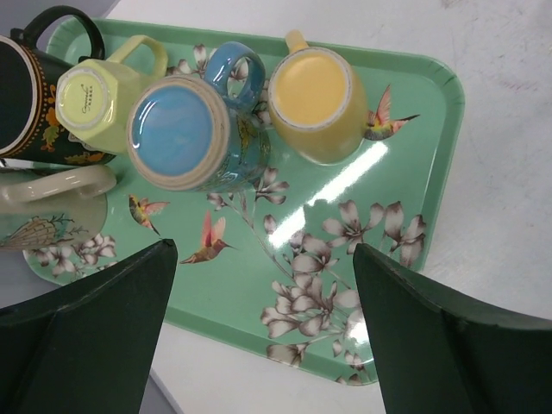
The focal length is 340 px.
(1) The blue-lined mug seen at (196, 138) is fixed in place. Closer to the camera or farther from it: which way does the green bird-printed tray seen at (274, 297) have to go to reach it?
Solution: closer
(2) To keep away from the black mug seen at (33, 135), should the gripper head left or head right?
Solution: right
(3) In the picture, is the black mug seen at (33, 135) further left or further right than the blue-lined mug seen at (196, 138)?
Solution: left
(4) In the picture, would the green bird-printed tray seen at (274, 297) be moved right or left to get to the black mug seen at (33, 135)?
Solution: left
